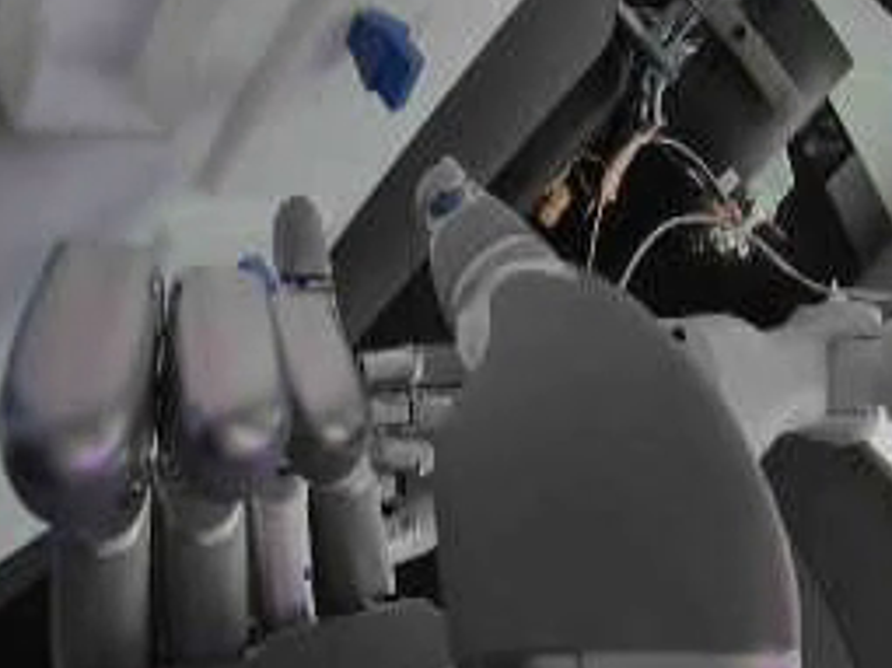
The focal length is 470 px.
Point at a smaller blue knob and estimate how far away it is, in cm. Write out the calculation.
Location: (386, 54)
Edges: (364, 11), (407, 98)
Apparent size = sqrt((407 - 364)**2 + (98 - 11)**2) = 97 px
True size ~ 2.7 cm
Depth = focal length * true size / apparent size = 470 * 2.7 / 97 = 13.1 cm
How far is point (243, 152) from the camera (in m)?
0.147
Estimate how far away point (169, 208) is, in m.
0.146
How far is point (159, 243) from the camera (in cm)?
15.0
